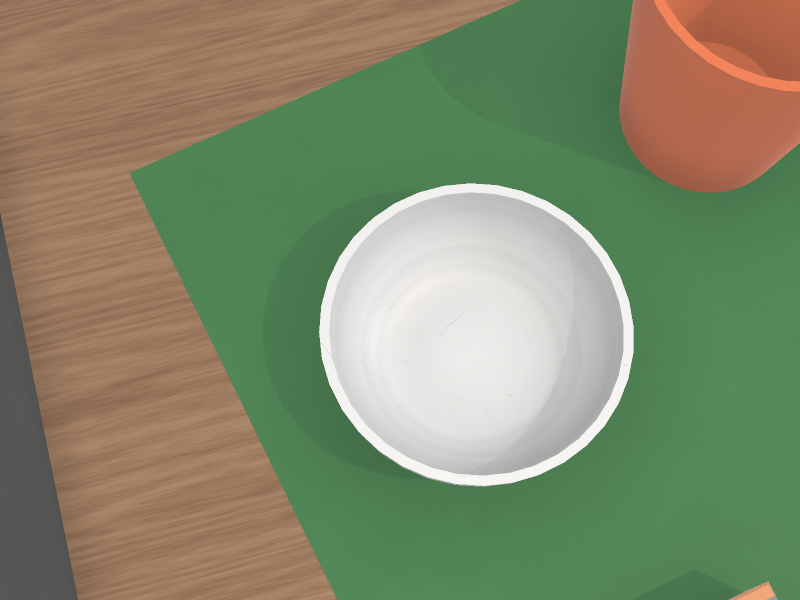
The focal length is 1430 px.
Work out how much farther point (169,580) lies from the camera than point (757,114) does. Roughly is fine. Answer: Depth difference is 31 in.
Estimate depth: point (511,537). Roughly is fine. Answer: 17 in.
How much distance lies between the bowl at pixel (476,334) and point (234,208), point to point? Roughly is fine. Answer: Around 4 in.
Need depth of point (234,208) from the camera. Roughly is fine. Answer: 19 in.
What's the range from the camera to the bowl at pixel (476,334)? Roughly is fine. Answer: The camera is 18 in from the bowl at pixel (476,334).
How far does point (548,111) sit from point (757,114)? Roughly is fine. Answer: 4 in
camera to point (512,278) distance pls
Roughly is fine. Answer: Close to 18 in.
